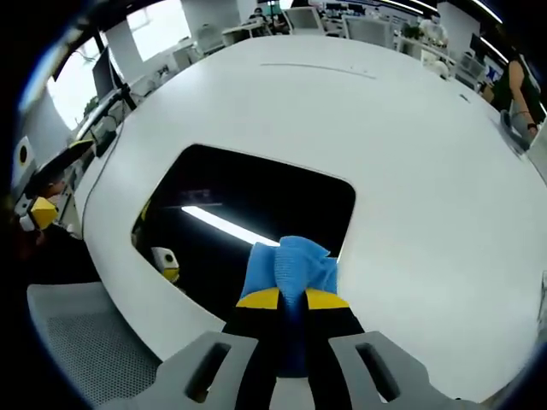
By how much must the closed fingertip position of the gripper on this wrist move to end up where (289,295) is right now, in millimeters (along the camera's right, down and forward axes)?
(-9, -4, -28)

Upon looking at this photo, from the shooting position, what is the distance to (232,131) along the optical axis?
0.742ft

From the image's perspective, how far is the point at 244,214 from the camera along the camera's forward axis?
16.1 centimetres

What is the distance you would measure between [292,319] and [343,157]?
16.4 cm

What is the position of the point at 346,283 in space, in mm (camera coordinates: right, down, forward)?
(49, 59, 129)

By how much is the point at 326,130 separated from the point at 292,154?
0.06 meters

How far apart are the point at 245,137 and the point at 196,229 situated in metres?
0.13

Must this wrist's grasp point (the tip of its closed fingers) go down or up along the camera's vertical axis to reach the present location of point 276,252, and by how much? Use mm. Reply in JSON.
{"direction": "up", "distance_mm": 26}

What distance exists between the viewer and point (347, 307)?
0.258 ft

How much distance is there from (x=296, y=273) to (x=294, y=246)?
0.064ft

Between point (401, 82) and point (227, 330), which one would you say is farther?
point (401, 82)

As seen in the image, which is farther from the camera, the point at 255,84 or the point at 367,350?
the point at 255,84

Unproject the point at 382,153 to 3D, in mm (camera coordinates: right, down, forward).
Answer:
(116, -66, 184)

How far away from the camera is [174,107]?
0.31 metres

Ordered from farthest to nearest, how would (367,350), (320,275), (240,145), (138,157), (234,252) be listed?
(138,157), (240,145), (234,252), (320,275), (367,350)

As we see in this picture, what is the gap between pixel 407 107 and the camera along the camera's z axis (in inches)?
9.16

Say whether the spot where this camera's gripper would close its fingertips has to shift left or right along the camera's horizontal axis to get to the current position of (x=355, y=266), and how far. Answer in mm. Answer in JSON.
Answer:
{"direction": "right", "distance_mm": 47}

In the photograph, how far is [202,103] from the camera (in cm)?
28.9

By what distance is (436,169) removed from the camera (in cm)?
16.8

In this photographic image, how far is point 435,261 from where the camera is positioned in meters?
0.12

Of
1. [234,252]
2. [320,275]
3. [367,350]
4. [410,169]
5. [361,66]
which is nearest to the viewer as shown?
[367,350]

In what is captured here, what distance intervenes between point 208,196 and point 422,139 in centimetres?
29.4

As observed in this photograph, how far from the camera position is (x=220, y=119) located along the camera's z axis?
0.811 ft

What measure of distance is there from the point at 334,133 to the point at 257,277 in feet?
0.60

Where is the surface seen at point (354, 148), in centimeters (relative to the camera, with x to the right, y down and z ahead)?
(8.1, -7.1, 19.1)

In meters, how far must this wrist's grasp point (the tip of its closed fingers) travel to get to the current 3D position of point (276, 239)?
0.04
